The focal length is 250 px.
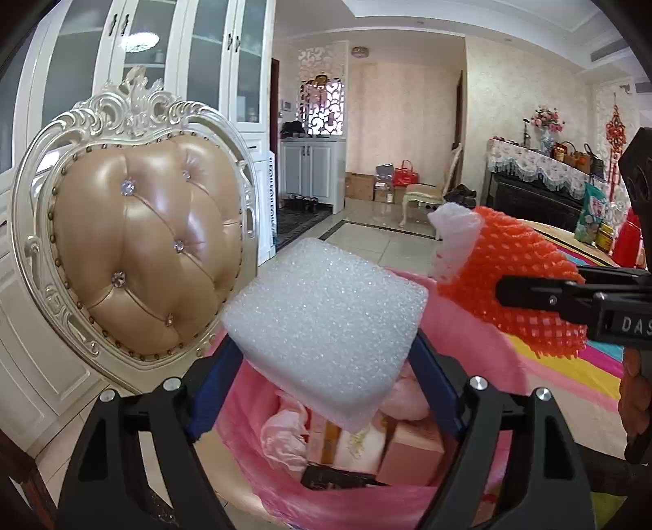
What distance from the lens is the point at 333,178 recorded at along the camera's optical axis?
9.980 feet

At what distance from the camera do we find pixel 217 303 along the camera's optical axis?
489mm

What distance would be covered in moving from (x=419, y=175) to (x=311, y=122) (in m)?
1.895

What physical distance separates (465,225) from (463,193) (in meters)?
2.534

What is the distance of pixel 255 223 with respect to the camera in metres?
0.600

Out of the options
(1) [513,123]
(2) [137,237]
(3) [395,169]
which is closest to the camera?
(2) [137,237]

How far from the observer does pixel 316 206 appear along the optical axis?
10.743ft

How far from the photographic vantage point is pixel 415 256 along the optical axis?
2.207 metres

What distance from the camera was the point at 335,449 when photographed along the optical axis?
20.6 cm

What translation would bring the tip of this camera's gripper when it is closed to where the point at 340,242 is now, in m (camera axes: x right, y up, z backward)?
(0.148, 0.281, -2.284)

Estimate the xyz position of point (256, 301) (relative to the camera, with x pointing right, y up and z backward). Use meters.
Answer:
(-0.026, -0.013, -0.093)

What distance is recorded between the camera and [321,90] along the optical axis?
9.127ft

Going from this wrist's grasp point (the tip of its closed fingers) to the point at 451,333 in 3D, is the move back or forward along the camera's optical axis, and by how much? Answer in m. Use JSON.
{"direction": "forward", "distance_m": 0.096}

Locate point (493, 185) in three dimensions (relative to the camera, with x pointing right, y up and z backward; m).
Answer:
(1.616, 0.792, -1.920)

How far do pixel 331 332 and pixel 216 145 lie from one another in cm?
53.4

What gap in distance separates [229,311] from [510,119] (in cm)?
310.0

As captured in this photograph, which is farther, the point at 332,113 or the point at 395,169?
the point at 395,169

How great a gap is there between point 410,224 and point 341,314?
3179 millimetres

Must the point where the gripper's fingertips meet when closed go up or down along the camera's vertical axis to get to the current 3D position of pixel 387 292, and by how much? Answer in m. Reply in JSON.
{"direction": "up", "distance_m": 0.025}

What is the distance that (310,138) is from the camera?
9.535 feet

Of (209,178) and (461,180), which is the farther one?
(461,180)

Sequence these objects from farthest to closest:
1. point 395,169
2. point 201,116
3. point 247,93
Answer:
point 395,169 > point 247,93 > point 201,116

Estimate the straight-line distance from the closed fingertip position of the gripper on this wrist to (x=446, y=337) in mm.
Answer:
165

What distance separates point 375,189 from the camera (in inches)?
152.08

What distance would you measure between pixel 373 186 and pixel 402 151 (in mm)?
787

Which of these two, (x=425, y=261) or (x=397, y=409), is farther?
(x=425, y=261)

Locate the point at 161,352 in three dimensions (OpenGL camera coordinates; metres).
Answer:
(-0.283, -0.147, -0.351)
